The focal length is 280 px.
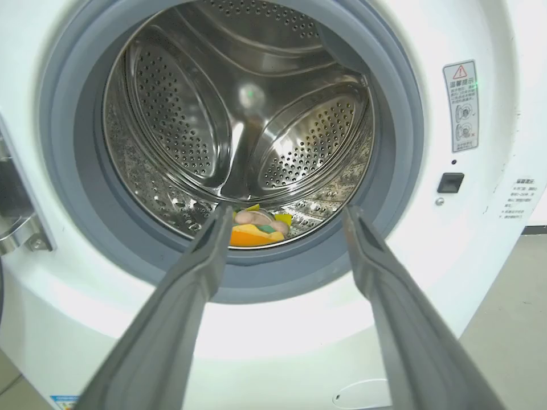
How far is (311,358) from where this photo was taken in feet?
1.261

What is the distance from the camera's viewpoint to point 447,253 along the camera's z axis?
11.84 inches

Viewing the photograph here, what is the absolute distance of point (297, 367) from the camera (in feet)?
1.300

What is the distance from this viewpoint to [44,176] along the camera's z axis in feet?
0.834

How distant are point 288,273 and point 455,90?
26.0cm

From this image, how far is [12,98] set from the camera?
219 mm

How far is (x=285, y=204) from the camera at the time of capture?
0.693m

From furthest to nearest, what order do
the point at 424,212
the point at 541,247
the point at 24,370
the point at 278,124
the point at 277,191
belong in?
the point at 541,247
the point at 277,191
the point at 278,124
the point at 24,370
the point at 424,212

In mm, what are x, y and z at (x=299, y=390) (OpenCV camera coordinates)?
(41, 290, 435)

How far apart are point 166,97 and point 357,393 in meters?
0.667

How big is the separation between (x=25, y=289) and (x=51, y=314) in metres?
0.041

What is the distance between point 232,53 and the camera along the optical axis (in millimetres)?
552

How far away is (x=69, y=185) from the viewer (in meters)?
0.257

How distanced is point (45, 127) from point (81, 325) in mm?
227

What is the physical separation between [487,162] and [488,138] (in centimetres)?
2.4

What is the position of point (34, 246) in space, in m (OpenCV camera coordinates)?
(-0.238, 0.042, 0.287)

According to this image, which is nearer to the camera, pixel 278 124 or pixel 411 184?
pixel 411 184

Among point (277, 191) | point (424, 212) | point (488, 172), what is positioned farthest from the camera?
point (277, 191)

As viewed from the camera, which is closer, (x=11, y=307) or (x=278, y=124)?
(x=11, y=307)

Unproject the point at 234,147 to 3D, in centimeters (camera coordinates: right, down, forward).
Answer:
(-9.2, -13.5, 65.7)

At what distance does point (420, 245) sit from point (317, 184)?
15.73 inches

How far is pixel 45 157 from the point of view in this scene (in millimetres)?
242

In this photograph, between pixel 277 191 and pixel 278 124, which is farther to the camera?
pixel 277 191
